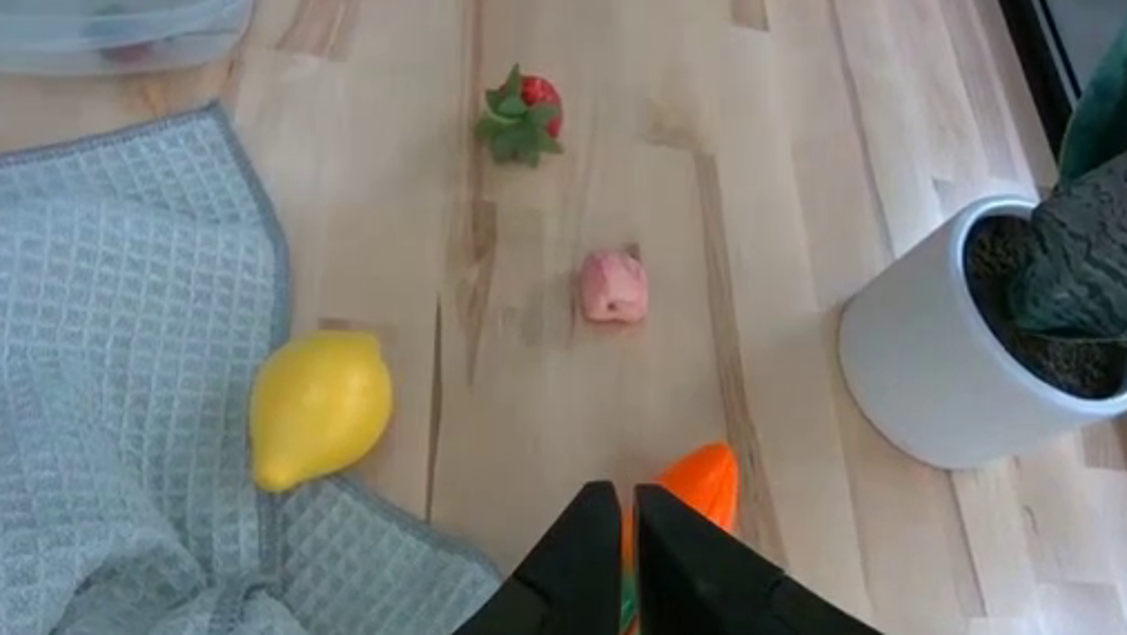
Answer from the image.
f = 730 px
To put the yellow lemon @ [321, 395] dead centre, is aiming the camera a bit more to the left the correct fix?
yes
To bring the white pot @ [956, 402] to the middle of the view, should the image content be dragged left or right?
left
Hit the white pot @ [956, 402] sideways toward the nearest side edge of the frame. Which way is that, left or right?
right
